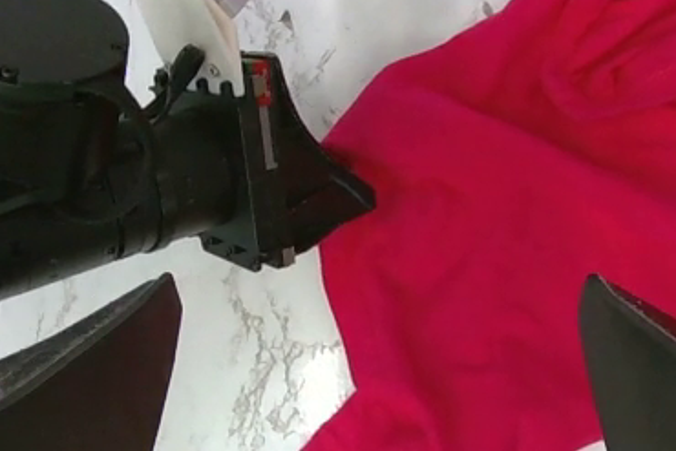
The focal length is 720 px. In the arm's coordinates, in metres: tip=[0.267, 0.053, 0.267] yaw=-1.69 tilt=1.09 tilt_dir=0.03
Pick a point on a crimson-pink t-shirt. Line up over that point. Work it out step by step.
Crimson-pink t-shirt: pixel (644, 159)
Going straight down, the gripper lands at: (502, 324)
Gap right in the image ≈ 0.079 m
Gap up in the image ≈ 0.084 m
Image right, in the arm's axes = (cos(yaw), sin(yaw)) = (cos(-1.69), sin(-1.69)) = (-0.119, -0.993)
Image up, in the arm's axes = (-sin(yaw), cos(yaw)) = (0.993, -0.119)
Move = gap right × image right + gap up × image up = 0.079 × (-0.119, -0.993) + 0.084 × (0.993, -0.119) = (0.074, -0.088) m
New position = tip + move = (0.267, 0.053) + (0.074, -0.088) = (0.341, -0.035) m
Length of the move = √(0.074² + (-0.088)²) = 0.115 m
Lined up already (within 0.02 m)? 0.115 ≥ 0.02, so no
